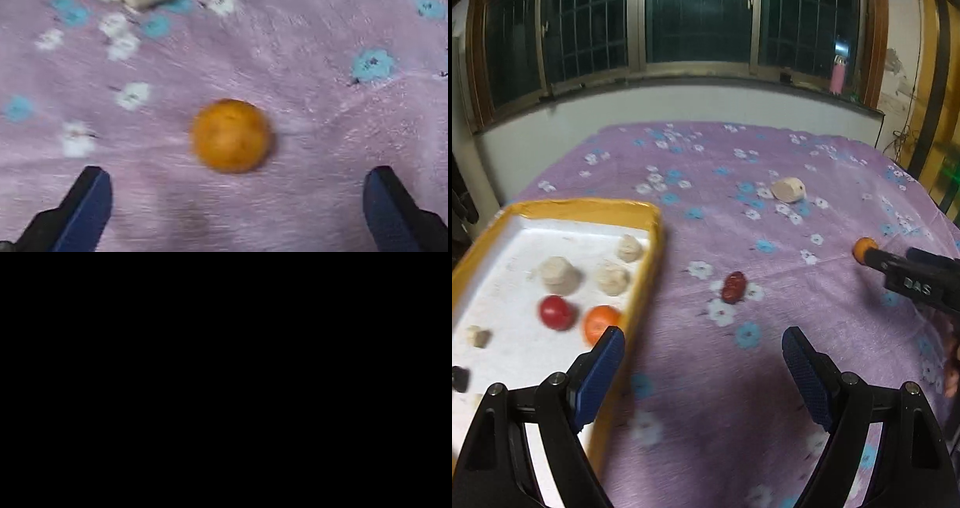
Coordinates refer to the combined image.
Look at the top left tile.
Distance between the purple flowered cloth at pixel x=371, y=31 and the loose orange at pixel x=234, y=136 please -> 4.2 in.
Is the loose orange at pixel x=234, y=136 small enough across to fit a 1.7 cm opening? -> No.
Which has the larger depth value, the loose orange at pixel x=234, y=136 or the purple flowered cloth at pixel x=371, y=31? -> The purple flowered cloth.
